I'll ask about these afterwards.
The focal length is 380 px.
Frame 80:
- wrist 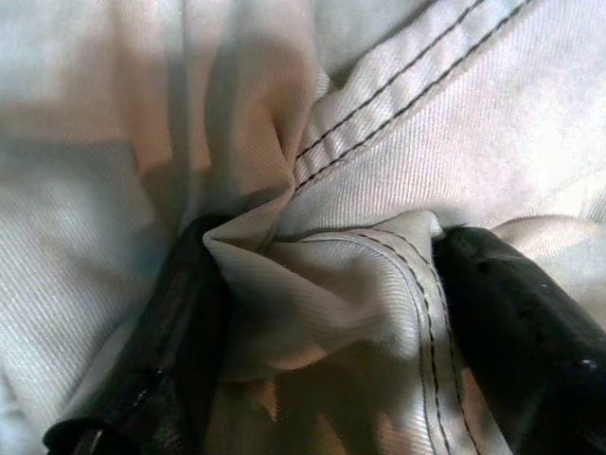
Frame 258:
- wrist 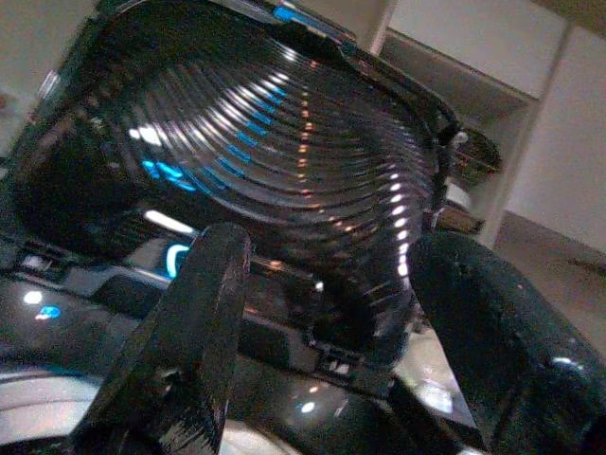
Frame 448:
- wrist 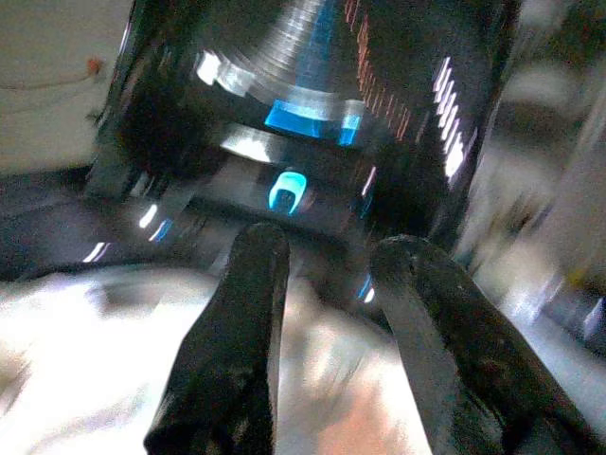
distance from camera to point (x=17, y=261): 326 millimetres.
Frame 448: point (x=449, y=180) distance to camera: 427 millimetres.
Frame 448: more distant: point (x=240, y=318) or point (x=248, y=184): Point (x=248, y=184).
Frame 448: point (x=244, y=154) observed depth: 448 millimetres.
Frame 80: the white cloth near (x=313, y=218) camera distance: 86 millimetres.
